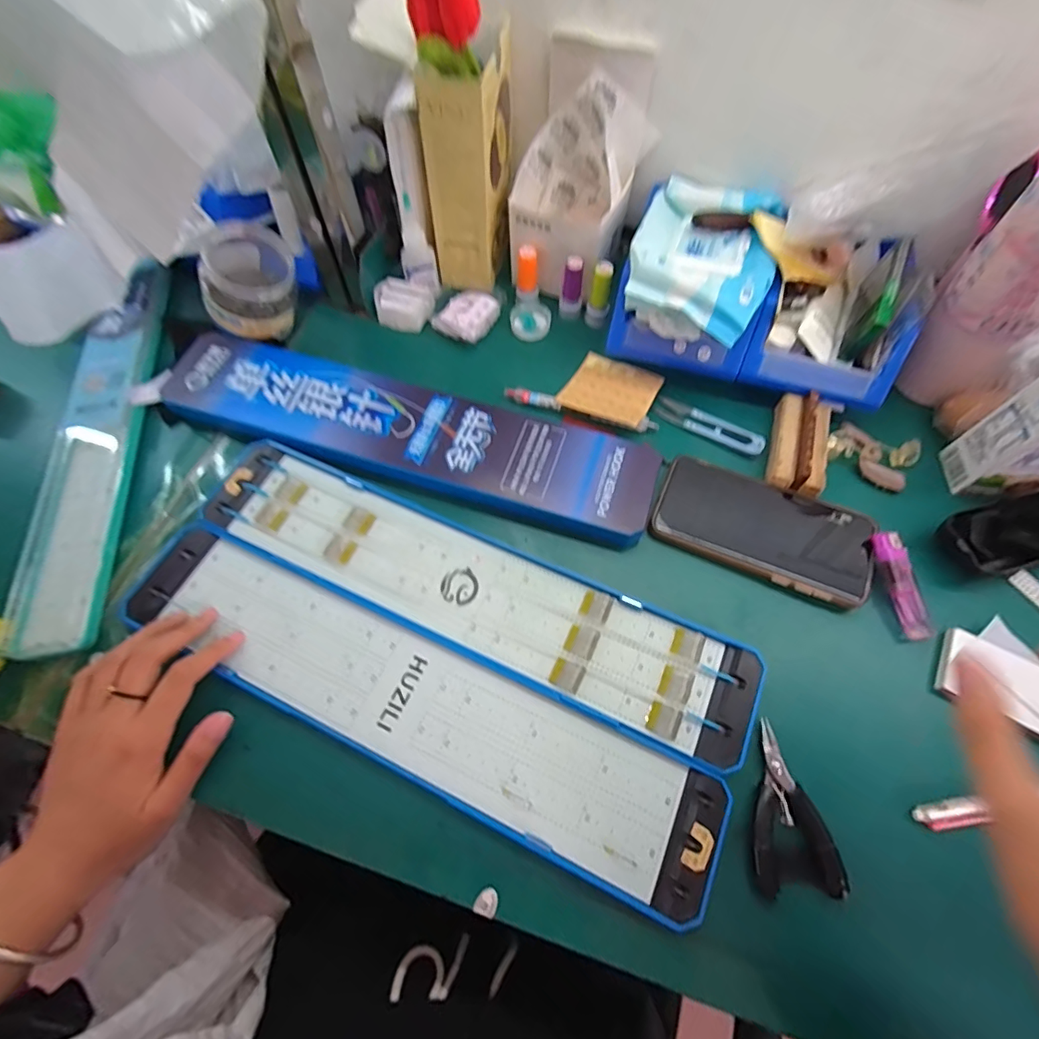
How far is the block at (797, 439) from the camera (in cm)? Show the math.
Endpoints: (812, 394), (798, 494)
Actual size ≈ 8.5 cm
Size in the image = √((812 − 798)² + (494 − 394)²) = 101 px
Focal length ≈ 510 px
Depth = focal length × actual size / size in the image = 510 × 8.5 / 101 = 42.9 cm
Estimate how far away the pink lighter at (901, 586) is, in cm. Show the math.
Endpoints: (882, 531), (919, 641)
Actual size ≈ 8.5 cm
Size in the image = √((919 − 882)² + (641 − 531)²) = 116 px
Depth = focal length × actual size / size in the image = 510 × 8.5 / 116 = 37.4 cm
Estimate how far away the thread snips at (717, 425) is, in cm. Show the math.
Endpoints: (655, 405), (764, 451)
Actual size ≈ 10.6 cm
Size in the image = √((764 − 655)² + (451 − 405)²) = 118 px
Depth = focal length × actual size / size in the image = 510 × 10.6 / 118 = 45.8 cm
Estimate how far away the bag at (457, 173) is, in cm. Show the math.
Endpoints: (486, 58), (490, 291)
Actual size ≈ 21.7 cm
Size in the image = √((490 − 486)² + (291 − 58)²) = 233 px
Depth = focal length × actual size / size in the image = 510 × 21.7 / 233 = 47.5 cm
